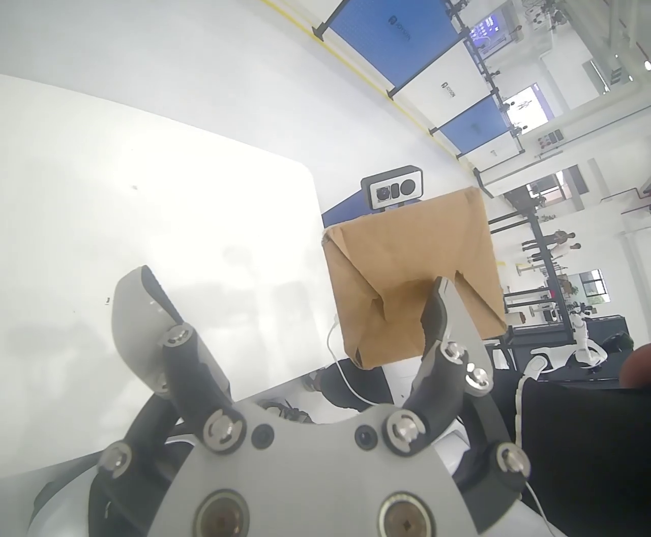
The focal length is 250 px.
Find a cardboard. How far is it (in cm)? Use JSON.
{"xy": [385, 260], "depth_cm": 13.8}
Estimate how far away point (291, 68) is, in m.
2.14
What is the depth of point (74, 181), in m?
0.37
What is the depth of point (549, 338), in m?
2.07
